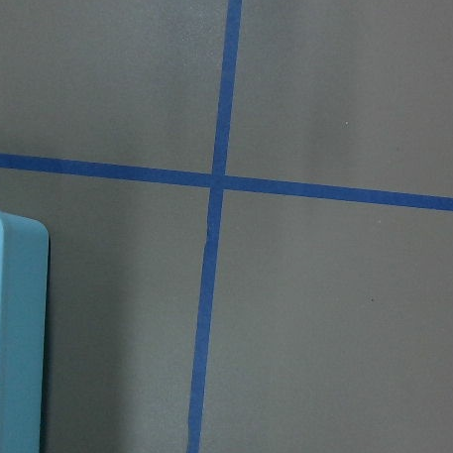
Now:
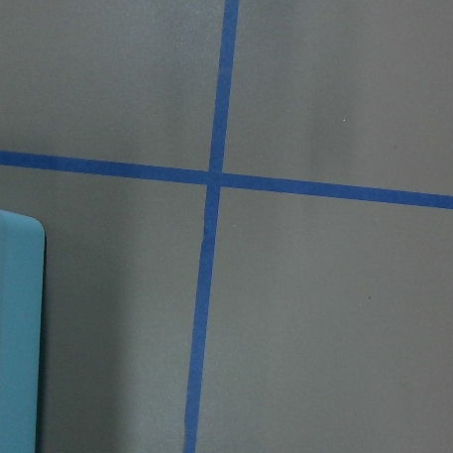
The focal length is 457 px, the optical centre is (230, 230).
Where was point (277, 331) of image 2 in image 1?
[280, 333]
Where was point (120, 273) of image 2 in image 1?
[123, 275]
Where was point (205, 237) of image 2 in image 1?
[208, 239]
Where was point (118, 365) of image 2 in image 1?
[122, 367]
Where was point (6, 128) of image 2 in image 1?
[10, 131]
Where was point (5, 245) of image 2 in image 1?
[10, 248]
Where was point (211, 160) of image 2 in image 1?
[214, 162]
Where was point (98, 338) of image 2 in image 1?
[102, 340]
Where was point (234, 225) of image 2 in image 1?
[237, 227]
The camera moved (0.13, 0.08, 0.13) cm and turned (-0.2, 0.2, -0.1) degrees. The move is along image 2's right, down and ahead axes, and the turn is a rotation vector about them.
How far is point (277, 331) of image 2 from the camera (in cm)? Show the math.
Same point in image 1: (280, 333)
Lens distortion: small
With the camera's turn undone = (280, 333) rotated by (0.2, -0.2, 0.1) degrees = (278, 331)
Disparity in x = 278 - 277 = 1 px, too small to triangulate
Depth ≈ 34.8 cm
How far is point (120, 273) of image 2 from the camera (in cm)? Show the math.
Same point in image 1: (123, 275)
Lens distortion: small
With the camera's turn undone = (123, 275) rotated by (0.2, -0.2, 0.1) degrees = (121, 273)
Disparity in x = 121 - 120 = 1 px, too small to triangulate
Depth ≈ 33.8 cm
